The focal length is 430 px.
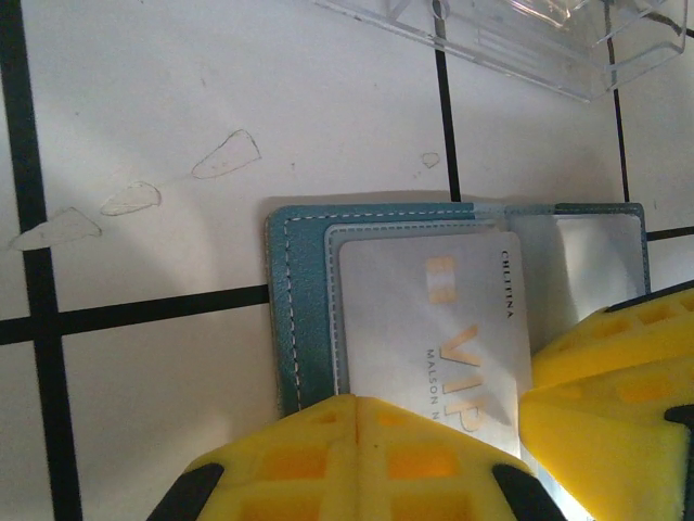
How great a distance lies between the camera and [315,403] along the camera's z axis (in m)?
0.09

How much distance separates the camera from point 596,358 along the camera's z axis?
115mm

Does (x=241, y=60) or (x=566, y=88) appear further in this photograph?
(x=566, y=88)

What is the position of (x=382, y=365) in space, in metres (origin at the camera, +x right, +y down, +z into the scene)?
(0.008, 0.023, 0.097)

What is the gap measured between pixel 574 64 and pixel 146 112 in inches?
5.98

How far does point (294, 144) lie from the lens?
0.10 m

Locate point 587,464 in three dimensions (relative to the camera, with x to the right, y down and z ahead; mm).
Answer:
(54, 45, 94)

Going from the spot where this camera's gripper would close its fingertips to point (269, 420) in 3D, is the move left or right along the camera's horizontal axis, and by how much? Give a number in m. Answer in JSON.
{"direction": "left", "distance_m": 0.017}

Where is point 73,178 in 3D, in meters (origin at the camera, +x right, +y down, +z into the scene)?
(-0.047, -0.015, 0.074)

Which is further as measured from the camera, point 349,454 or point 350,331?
point 350,331

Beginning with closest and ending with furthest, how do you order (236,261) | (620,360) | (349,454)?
(349,454) → (236,261) → (620,360)

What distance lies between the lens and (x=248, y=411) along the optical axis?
8.9 cm

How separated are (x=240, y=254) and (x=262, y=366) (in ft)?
0.08

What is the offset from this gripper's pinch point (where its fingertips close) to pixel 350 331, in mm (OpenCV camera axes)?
(0, -19, 0)

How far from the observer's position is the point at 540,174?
145 mm

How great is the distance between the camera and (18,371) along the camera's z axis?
0.226 feet

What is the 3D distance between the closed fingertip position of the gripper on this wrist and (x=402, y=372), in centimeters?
1.6

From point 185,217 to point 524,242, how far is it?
3.78 inches

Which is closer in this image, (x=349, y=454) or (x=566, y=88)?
(x=349, y=454)

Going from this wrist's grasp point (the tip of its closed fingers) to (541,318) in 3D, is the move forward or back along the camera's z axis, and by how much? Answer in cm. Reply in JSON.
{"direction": "forward", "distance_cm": 3.9}

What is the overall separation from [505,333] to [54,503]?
0.339 ft

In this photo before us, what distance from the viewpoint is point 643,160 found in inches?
7.24

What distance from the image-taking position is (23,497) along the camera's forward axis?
0.226 feet

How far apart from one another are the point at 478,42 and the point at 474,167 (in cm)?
3.9

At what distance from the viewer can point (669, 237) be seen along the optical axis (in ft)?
0.64

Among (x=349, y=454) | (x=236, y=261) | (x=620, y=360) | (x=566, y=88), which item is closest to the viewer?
(x=349, y=454)
